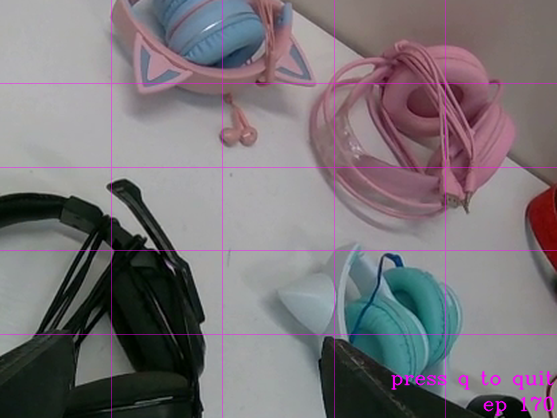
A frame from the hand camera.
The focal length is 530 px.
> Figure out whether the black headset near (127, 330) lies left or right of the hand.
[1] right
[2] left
[2]
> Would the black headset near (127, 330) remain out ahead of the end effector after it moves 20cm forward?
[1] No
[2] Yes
[1]
